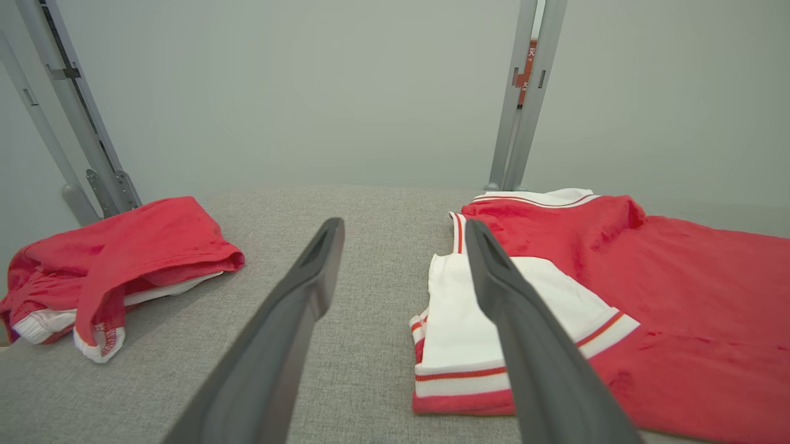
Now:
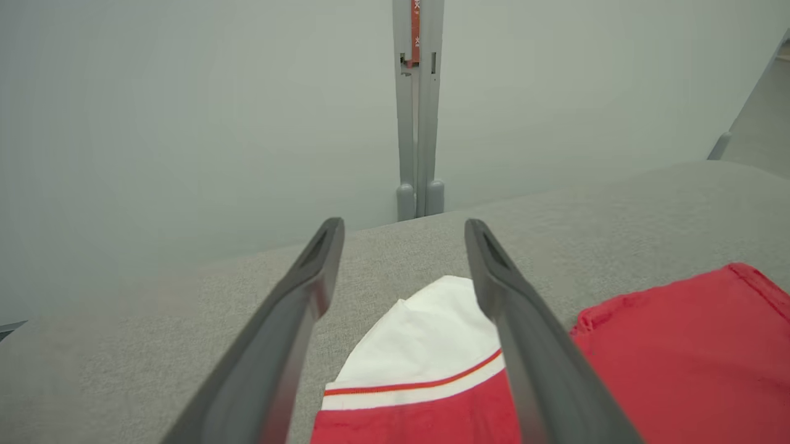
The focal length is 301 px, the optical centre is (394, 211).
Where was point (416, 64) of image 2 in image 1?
[526, 80]
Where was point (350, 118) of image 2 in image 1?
[460, 116]
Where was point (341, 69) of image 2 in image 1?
[463, 75]
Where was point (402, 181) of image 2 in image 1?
[490, 181]
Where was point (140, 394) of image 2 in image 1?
[301, 224]
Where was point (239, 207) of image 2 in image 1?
[354, 173]
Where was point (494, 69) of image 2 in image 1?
[596, 94]
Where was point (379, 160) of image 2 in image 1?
[475, 158]
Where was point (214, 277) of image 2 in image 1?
[349, 186]
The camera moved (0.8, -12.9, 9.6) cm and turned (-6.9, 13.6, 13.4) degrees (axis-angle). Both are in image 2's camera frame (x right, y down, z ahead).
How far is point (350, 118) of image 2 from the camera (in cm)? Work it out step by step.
In image 1: (460, 116)
Lens distortion: small
Without the rotation = (460, 116) rotated by (6.9, -13.6, -13.4) degrees = (361, 71)
Disparity in y = 71 - 118 = -47 px
Pixels from centre = 71 - 211 = -140 px
Depth = (focal length × move down - pixels from centre × move ahead) / disparity = (301 × (-12.9) - (-140) × 9.6) / (-47) = (-3882.9 - (-1344)) / (-47) = -2538.9 / (-47) = 54.0 cm
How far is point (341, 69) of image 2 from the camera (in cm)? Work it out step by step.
In image 1: (463, 75)
Lens distortion: small
Without the rotation = (463, 75) rotated by (6.9, -13.6, -13.4) degrees = (354, 26)
Disparity in y = 26 - 69 = -43 px
Pixels from centre = 26 - 211 = -185 px
Depth = (focal length × move down - pixels from centre × move ahead) / disparity = (301 × (-12.9) - (-185) × 9.6) / (-43) = (-3882.9 - (-1776)) / (-43) = -2106.9 / (-43) = 49.0 cm
